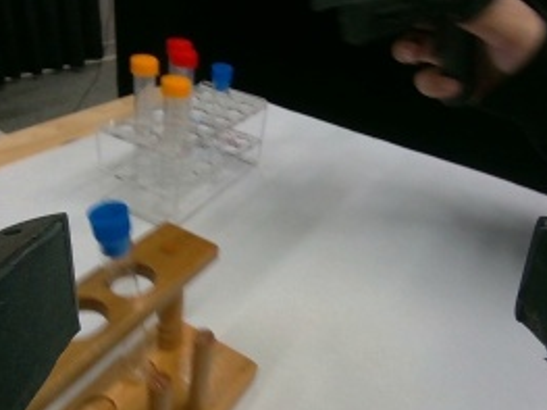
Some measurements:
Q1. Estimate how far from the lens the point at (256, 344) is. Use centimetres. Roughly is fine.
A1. Roughly 29 centimetres.

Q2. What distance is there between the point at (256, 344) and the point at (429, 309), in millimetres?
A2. roughly 137 millimetres

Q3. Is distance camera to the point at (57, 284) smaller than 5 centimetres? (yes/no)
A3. No

